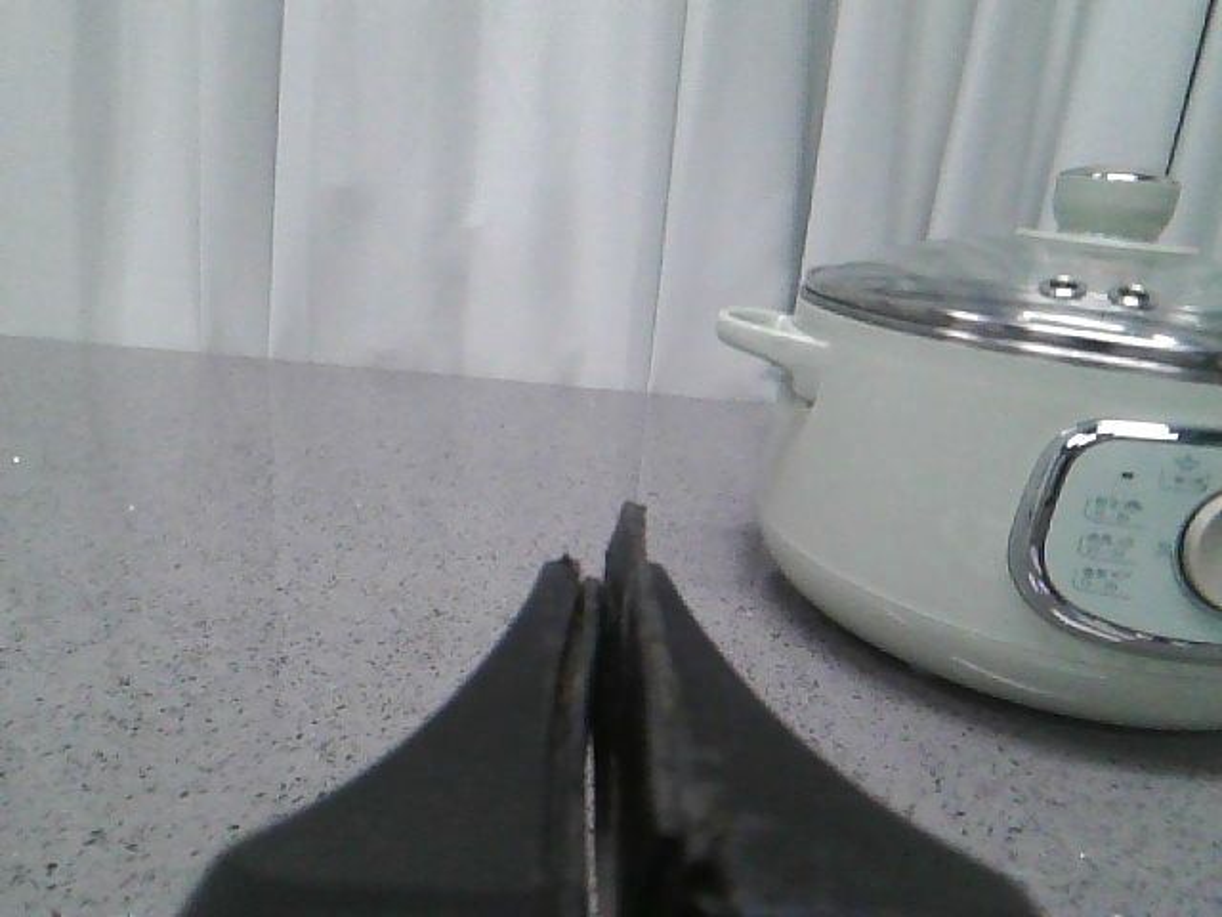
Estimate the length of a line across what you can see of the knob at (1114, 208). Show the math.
True size ≈ 2.6 cm
Opposite edges: (1111, 236), (1119, 169)
Size in pixels = √((1119 - 1111)² + (236 - 169)²) = 67 px
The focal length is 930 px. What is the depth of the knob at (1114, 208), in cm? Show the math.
Distance from the camera = focal length × true size / size in pixels = 930 × 2.6 / 67 = 36.1 cm
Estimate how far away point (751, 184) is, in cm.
75.2
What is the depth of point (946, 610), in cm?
32.5
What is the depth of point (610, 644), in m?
0.12
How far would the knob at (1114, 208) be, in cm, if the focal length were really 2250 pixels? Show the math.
Distance from the camera = focal length × true size / size in pixels = 2250 × 2.6 / 67 = 87.3 cm
